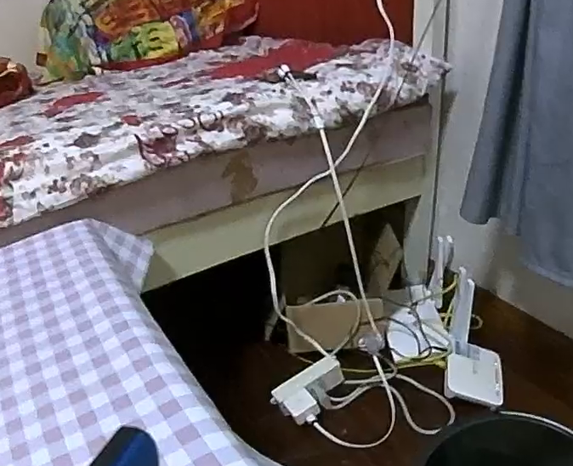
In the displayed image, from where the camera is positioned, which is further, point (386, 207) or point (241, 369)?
point (386, 207)

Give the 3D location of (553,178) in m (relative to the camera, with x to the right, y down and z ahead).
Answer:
(0.361, -0.082, 0.645)

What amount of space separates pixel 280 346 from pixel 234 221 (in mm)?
335

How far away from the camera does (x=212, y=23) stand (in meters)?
1.452

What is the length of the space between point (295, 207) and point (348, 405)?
36.9cm

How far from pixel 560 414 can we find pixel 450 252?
443 mm

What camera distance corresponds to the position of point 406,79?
920mm

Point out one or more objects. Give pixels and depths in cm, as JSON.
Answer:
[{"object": "bed", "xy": [42, 156], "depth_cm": 67.5}]

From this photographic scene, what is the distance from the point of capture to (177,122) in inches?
29.33

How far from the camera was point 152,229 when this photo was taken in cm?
77.2

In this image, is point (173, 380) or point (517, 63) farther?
point (517, 63)

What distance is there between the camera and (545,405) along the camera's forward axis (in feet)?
2.768

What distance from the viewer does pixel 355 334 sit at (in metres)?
1.008

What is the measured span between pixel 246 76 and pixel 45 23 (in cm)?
107.1

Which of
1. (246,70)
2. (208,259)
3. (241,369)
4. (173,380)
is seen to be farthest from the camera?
(246,70)

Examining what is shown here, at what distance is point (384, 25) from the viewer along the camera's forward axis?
1.037 metres

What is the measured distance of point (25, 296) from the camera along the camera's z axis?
50.1cm

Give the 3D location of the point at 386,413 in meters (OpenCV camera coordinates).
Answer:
(0.174, 0.321, 0.875)
